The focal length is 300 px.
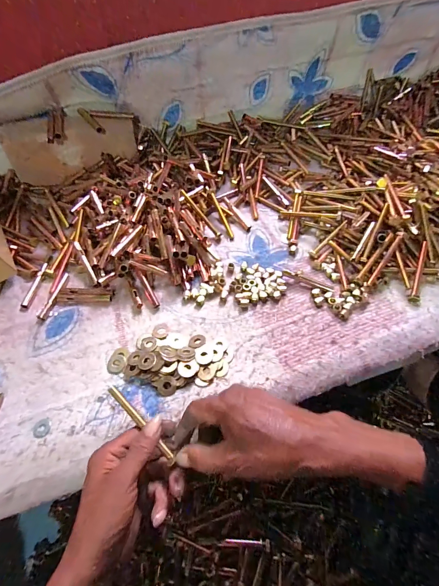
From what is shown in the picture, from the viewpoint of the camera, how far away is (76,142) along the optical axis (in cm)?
58.7

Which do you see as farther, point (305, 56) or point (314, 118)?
point (314, 118)

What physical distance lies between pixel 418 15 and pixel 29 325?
1.00m

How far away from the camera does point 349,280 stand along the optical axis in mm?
477

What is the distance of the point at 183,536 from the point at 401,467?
1.433 feet

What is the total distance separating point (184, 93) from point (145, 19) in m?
0.23

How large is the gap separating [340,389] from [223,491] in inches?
18.95

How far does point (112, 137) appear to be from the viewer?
0.60 metres

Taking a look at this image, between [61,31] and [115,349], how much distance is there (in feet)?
2.30

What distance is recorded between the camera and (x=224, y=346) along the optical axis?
0.43 metres

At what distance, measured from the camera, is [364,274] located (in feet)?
1.56

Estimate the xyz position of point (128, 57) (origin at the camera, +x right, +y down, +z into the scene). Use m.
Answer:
(-0.164, -0.424, 0.538)

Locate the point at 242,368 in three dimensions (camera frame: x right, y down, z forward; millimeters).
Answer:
(31, 103, 409)

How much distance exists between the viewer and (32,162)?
23.32 inches

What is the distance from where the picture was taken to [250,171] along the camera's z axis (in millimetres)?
649

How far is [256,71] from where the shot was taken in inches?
25.42

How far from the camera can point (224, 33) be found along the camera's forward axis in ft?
1.89

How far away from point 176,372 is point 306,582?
448mm

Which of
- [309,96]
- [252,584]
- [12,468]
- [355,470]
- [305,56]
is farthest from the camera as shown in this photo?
[309,96]

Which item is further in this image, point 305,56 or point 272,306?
point 305,56

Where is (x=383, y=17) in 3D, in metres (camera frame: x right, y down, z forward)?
(0.350, -0.588, 0.638)

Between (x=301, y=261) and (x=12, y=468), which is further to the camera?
(x=301, y=261)

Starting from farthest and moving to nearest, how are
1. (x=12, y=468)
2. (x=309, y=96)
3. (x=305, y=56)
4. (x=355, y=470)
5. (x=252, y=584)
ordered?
(x=309, y=96)
(x=305, y=56)
(x=252, y=584)
(x=12, y=468)
(x=355, y=470)
